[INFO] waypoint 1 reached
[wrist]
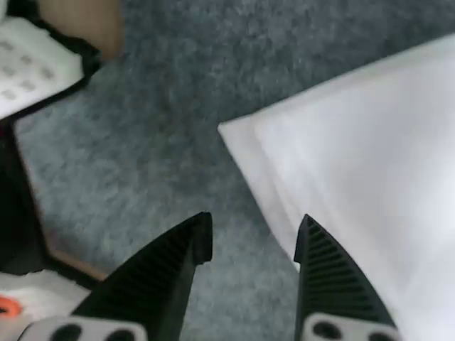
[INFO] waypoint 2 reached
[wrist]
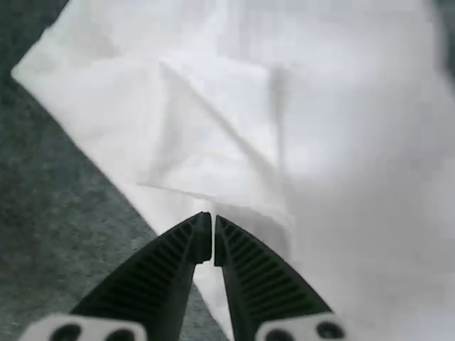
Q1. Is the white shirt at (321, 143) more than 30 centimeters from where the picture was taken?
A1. No.

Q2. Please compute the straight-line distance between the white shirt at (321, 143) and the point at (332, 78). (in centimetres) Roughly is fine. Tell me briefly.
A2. Around 3 centimeters.

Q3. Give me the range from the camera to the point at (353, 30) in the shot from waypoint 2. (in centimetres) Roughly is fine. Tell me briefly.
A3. 12 centimeters or so.

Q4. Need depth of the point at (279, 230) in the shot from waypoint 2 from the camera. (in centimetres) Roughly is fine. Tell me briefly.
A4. Depth: 16 centimeters.

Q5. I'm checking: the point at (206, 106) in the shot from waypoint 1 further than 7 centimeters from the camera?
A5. Yes.

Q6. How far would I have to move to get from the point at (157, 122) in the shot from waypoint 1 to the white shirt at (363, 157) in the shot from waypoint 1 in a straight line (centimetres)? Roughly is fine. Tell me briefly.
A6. The distance is about 10 centimeters.

